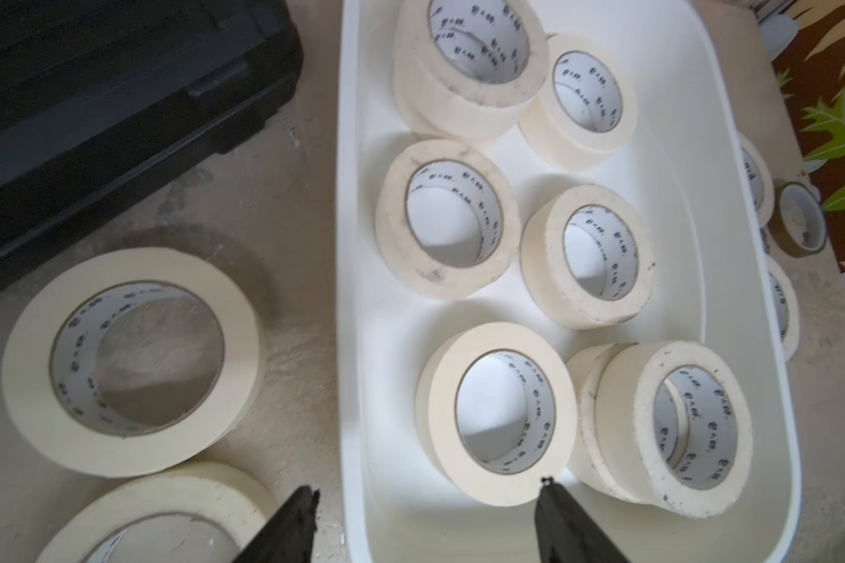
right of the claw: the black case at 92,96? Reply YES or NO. NO
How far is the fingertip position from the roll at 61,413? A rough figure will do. 208 millimeters
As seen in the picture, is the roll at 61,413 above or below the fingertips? above
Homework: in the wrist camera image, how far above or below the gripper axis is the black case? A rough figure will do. 97 millimeters up
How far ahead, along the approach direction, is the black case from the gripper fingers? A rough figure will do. 138 millimeters
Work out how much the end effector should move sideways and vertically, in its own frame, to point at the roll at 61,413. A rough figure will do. 190 millimeters left, then 38 millimeters down
